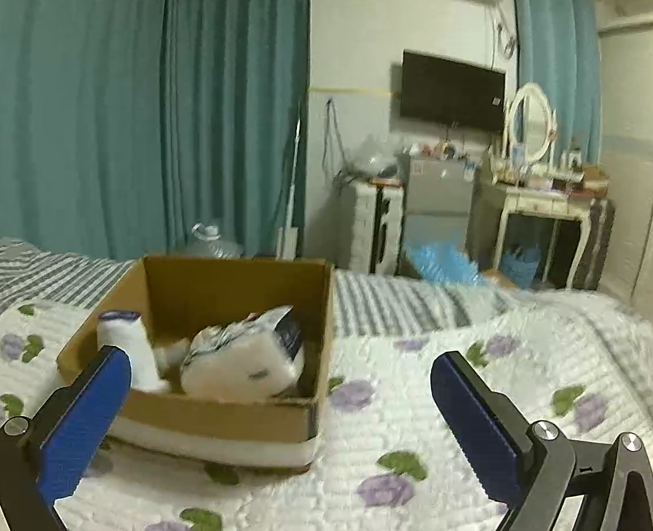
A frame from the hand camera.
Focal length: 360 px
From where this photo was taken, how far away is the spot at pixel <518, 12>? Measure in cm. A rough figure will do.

177 cm

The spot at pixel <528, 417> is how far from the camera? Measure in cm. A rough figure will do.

29 cm

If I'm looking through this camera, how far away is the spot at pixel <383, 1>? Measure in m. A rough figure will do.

1.77 m

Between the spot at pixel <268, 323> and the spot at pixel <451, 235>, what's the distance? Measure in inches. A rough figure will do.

72 in

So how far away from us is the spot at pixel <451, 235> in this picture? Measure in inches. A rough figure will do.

75 in

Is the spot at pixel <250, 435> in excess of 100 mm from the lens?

Yes

